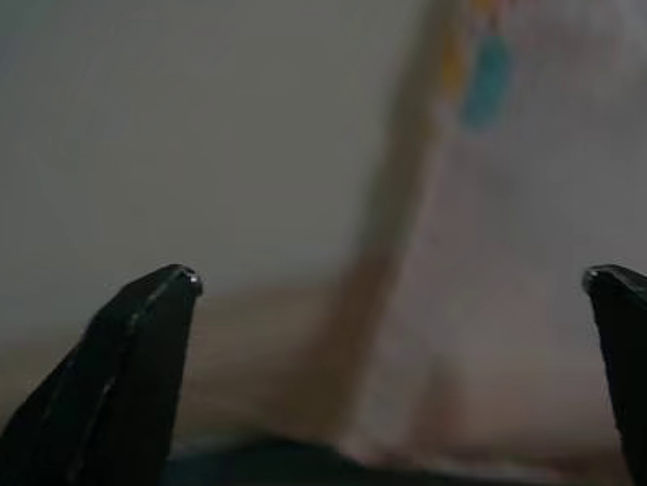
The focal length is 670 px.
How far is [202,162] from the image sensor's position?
13.87 inches

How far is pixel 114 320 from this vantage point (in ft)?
0.283

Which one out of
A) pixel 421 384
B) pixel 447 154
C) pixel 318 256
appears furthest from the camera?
pixel 318 256

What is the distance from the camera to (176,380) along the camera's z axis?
0.104 meters

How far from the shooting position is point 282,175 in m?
0.338

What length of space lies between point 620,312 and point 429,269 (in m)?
0.102

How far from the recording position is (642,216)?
6.93 inches

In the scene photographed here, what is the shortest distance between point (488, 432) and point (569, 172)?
0.253ft

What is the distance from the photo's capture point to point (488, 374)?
17.7cm

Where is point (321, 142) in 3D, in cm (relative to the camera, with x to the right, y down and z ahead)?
(-0.1, -5.2, 34.2)

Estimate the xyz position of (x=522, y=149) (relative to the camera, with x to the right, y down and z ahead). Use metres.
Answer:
(0.061, -0.029, 0.201)

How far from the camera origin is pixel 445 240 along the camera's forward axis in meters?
0.202

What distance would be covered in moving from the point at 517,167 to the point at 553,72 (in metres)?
0.034

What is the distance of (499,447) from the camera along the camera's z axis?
6.96 inches

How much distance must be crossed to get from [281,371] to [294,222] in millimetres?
77

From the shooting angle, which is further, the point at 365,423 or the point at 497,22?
the point at 497,22

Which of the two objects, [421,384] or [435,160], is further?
[435,160]

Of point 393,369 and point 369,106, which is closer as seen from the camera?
point 393,369

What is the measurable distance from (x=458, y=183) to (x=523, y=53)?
0.165 feet

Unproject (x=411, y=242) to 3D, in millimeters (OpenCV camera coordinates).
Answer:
(28, 0, 212)

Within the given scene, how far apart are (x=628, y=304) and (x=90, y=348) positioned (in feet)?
0.245

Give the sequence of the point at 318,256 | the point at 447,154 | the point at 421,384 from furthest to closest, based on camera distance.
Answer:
the point at 318,256, the point at 447,154, the point at 421,384

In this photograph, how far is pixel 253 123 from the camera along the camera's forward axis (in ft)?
1.171
